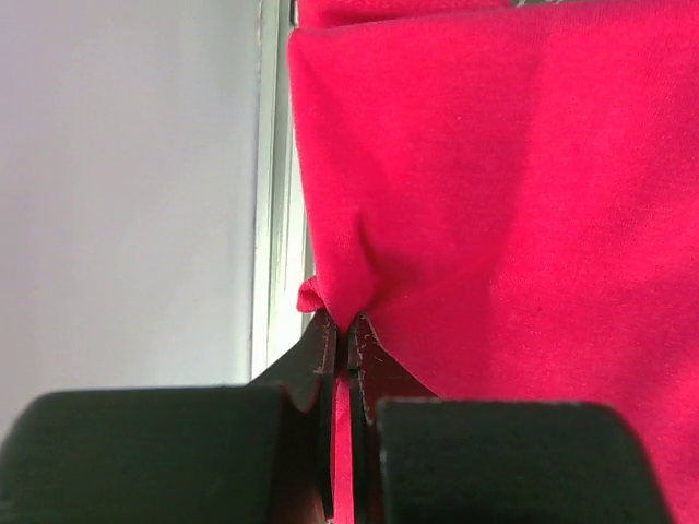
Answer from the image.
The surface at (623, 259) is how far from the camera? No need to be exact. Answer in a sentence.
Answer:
Judging by eye, the surface at (623, 259) is 5 inches from the camera.
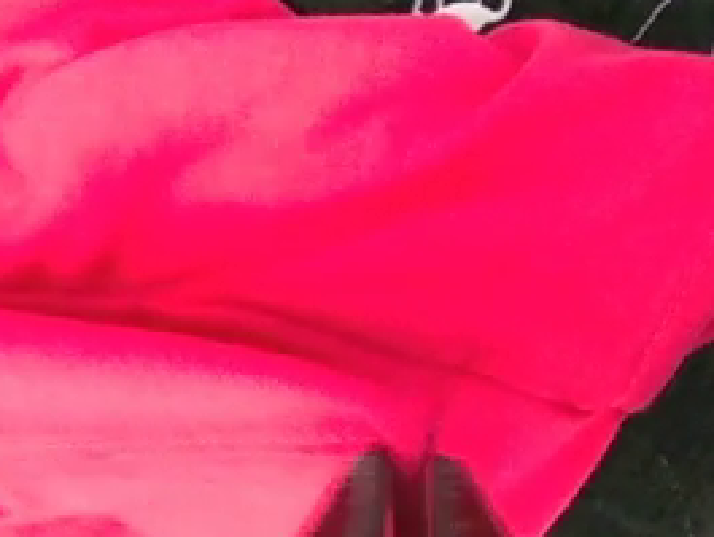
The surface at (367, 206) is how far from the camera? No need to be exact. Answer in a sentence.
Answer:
Judging by eye, the surface at (367, 206) is 7 inches from the camera.
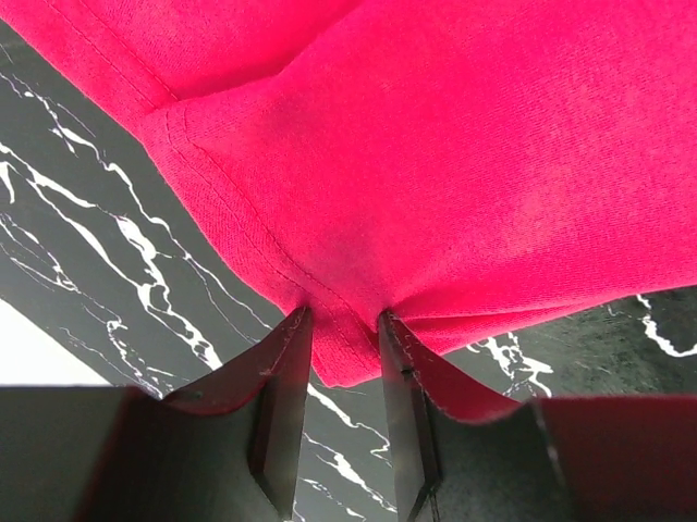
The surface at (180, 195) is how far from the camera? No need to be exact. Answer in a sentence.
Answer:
Judging by eye, the surface at (180, 195) is 5 inches from the camera.
